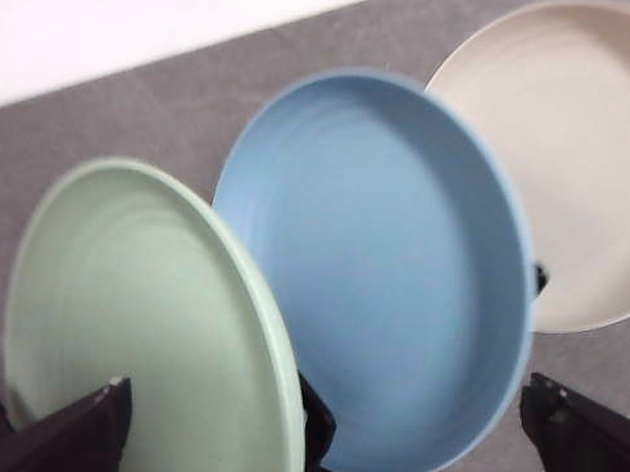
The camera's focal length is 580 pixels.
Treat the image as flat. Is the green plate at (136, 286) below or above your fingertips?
Above.
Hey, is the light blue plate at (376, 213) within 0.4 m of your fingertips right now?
Yes.
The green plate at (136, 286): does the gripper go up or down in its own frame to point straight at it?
Down.
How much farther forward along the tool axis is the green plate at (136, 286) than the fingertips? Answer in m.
0.13 m.
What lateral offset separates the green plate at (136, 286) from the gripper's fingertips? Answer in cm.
9 cm to the left.
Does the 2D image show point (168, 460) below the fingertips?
Yes.
